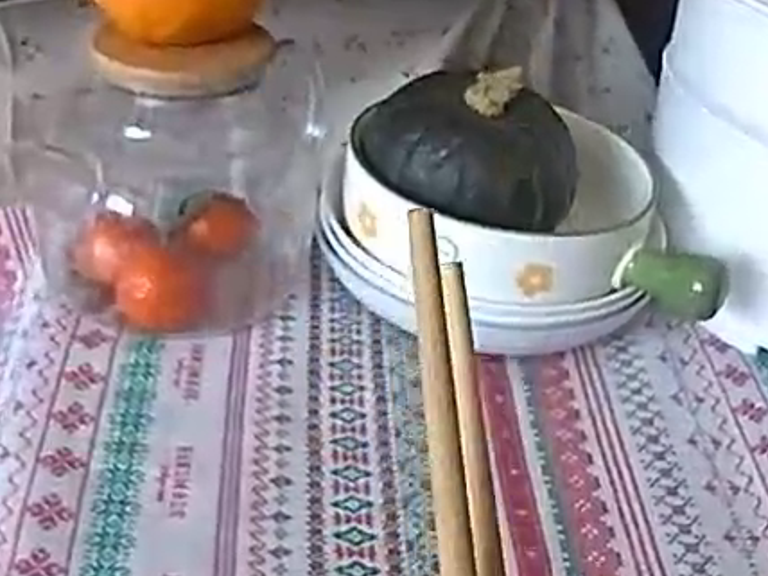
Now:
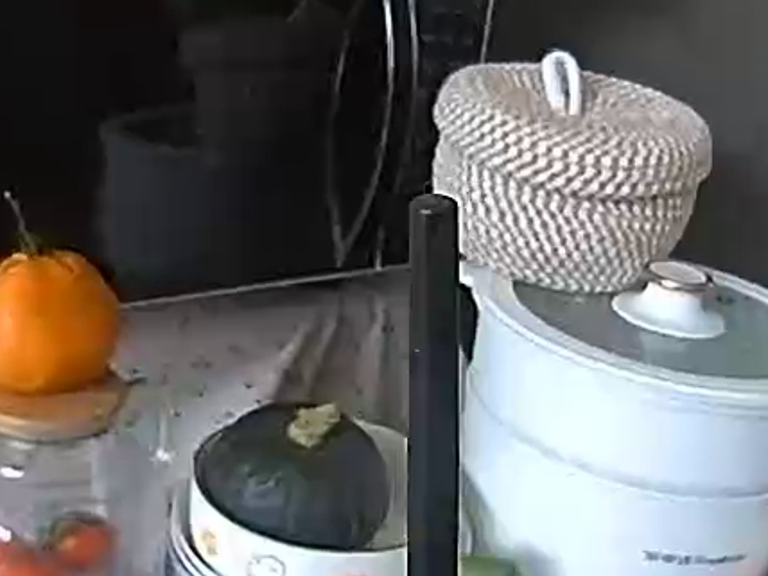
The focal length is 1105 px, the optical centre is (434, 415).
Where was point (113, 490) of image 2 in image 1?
[254, 170]
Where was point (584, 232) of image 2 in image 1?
out of view
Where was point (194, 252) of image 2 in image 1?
out of view
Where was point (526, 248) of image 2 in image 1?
out of view
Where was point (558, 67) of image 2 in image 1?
out of view
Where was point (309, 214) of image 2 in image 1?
out of view
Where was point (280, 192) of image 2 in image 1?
out of view
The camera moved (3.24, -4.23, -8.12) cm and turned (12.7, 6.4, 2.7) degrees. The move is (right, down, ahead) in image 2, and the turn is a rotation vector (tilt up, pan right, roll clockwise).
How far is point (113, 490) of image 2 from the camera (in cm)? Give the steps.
In image 1: (254, 170)
Lens distortion: too large to triangulate
Estimated depth ≈ 61.8 cm
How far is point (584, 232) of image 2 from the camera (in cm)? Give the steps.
In image 1: out of view, so can't triangulate
Estimated depth ≈ 62.5 cm
